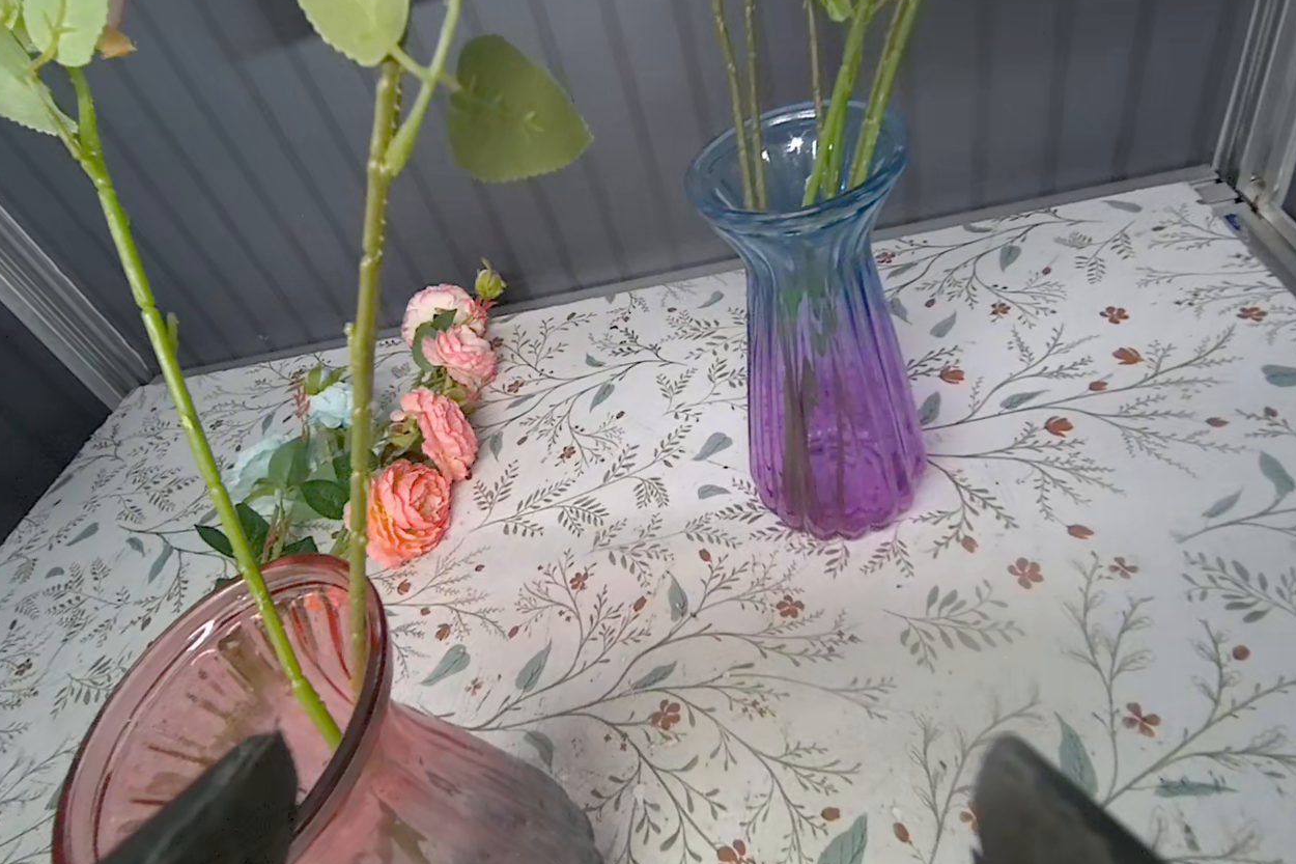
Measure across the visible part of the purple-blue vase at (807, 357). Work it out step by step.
Physical size ≈ 22.4 cm
Edges: (793, 107), (817, 536)
Size in the image = √((817 − 793)² + (536 − 107)²) = 430 px
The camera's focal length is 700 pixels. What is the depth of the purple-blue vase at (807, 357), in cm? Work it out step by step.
Distance from the camera = focal length × physical size / size in the image = 700 × 22.4 / 430 = 36.5 cm
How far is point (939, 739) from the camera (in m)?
0.337
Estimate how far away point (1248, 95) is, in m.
0.544
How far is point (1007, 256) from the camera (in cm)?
55.9
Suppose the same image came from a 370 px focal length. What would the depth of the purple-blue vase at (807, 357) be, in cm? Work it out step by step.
Distance from the camera = focal length × physical size / size in the image = 370 × 22.4 / 430 = 19.3 cm
